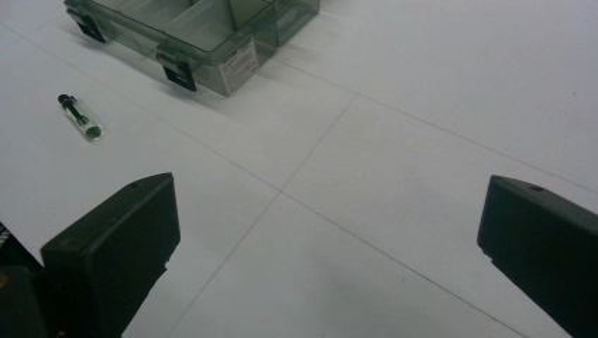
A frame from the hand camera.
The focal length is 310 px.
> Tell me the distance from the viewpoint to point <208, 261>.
6.5in.
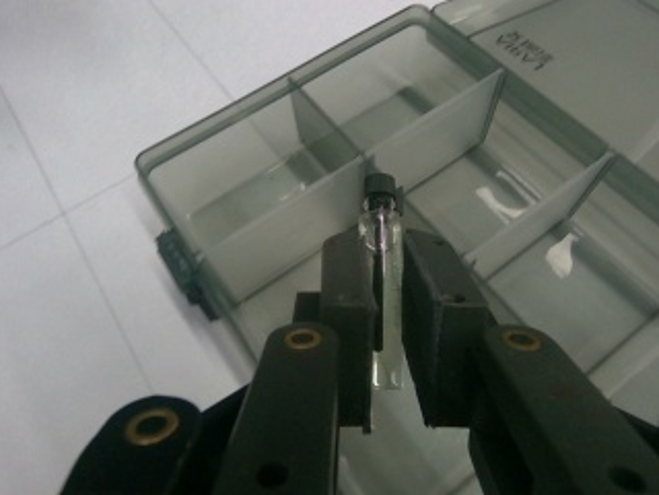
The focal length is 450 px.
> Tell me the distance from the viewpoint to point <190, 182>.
6.5in.
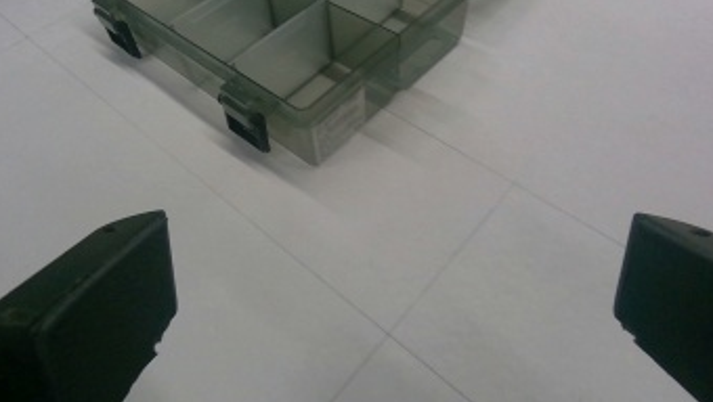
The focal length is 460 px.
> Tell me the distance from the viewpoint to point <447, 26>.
9.5in.
